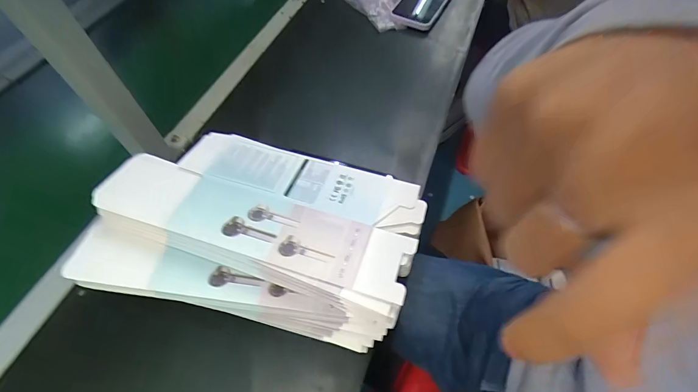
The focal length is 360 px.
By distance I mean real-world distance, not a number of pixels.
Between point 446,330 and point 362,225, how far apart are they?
263mm

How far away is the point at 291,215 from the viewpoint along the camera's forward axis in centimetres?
29.7

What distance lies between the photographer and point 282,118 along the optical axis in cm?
76.8

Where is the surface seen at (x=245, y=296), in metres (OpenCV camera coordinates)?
(-0.083, 0.081, 0.287)

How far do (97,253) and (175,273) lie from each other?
7.2 cm

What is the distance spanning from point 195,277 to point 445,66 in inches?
24.29

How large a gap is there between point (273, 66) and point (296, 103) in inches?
4.80

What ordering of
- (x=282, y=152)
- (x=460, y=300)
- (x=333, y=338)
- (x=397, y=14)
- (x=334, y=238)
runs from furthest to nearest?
(x=397, y=14), (x=460, y=300), (x=282, y=152), (x=333, y=338), (x=334, y=238)

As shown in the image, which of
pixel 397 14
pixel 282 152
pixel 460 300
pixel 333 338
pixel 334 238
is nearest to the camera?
pixel 334 238

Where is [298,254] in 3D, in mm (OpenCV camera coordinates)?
(-39, 45, 274)

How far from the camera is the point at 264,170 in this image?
1.085ft

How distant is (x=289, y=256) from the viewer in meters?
0.273

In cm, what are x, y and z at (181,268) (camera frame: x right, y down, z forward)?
(-13.9, 6.0, 29.5)

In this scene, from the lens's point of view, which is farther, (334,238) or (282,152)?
(282,152)

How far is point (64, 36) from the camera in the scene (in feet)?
1.005

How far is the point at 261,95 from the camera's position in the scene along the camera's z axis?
2.210 ft

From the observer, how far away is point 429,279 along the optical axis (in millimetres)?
498

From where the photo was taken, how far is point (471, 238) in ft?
3.084

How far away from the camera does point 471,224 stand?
0.935m

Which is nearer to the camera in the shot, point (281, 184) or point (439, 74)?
point (281, 184)

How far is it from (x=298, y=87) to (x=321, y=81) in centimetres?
4.9

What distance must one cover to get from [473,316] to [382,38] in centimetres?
46.3

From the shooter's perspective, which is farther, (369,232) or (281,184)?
(281,184)
